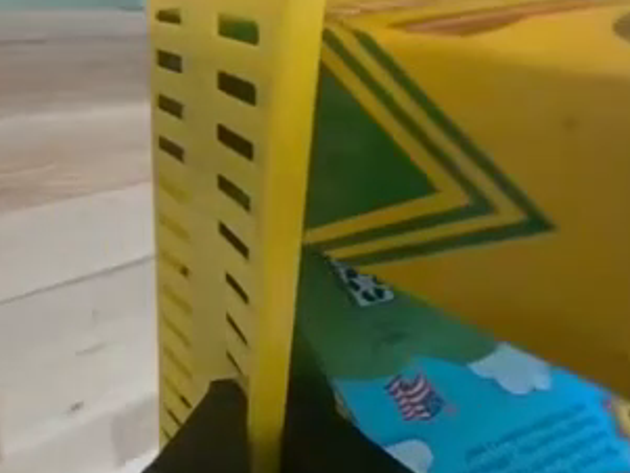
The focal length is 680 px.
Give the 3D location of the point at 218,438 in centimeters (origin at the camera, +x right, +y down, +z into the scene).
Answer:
(-1.2, 2.4, 8.0)

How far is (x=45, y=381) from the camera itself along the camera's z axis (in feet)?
1.137

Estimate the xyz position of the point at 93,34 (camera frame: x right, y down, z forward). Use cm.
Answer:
(-11.1, -10.1, 33.1)

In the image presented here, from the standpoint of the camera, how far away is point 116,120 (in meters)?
0.352

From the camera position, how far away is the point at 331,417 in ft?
0.291

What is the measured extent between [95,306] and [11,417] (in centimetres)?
7.5

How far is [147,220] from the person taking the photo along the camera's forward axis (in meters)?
0.386

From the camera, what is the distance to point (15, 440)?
33.8 cm

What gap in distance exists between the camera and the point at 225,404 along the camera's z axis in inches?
3.60

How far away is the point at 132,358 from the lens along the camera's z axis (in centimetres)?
39.8

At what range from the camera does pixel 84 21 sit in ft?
1.065

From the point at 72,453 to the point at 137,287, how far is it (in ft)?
0.344

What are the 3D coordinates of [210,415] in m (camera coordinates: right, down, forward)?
(-0.014, 0.024, 0.087)

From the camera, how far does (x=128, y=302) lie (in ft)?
1.265

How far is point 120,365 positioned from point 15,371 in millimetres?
73
